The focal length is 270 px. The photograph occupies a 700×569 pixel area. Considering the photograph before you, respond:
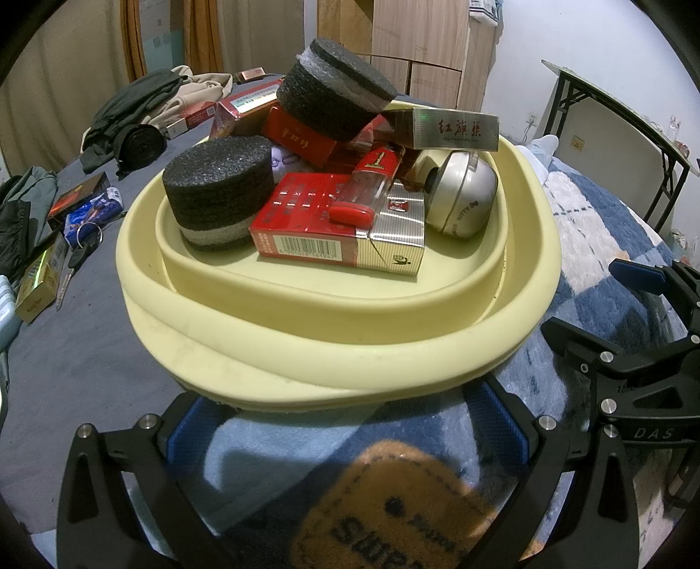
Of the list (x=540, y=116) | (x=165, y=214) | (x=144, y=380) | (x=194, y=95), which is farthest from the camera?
(x=540, y=116)

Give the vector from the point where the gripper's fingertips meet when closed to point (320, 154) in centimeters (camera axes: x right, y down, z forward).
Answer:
(-1.4, -10.9, 0.8)

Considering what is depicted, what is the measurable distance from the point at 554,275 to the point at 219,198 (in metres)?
0.144

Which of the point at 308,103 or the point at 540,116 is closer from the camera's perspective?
the point at 308,103

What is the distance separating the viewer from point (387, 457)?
0.080 m

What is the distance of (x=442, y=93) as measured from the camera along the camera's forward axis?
1284 millimetres

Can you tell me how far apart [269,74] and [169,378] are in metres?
0.668

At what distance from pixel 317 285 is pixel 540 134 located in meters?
2.050

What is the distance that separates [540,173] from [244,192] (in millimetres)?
252

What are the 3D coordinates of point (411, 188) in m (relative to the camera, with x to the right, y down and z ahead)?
(0.034, -0.050, 0.129)

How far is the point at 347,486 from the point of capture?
73mm

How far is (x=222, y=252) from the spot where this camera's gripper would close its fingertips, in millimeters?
83

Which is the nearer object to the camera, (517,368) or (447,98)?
(517,368)

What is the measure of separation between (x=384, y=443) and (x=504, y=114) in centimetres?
213.6

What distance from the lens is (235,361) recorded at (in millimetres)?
70

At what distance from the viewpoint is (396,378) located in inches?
2.54

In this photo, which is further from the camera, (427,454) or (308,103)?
(308,103)

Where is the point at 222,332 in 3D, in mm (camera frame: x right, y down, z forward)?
(-36, 14, 72)

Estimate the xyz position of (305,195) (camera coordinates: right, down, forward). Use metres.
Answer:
(-0.019, -0.044, 0.126)

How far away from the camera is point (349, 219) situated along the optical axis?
0.110 m

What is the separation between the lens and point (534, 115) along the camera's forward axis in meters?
1.212

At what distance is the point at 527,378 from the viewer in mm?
96

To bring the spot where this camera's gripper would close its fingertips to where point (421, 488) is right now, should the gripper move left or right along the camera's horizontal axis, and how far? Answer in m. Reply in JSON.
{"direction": "right", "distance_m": 0.027}

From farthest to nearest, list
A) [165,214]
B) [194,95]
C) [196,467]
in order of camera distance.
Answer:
[194,95], [165,214], [196,467]

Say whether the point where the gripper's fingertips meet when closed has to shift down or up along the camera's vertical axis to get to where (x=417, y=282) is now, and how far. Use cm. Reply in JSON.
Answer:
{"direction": "up", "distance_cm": 3.6}

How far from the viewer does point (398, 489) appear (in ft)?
0.236

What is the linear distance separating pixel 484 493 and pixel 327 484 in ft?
0.196
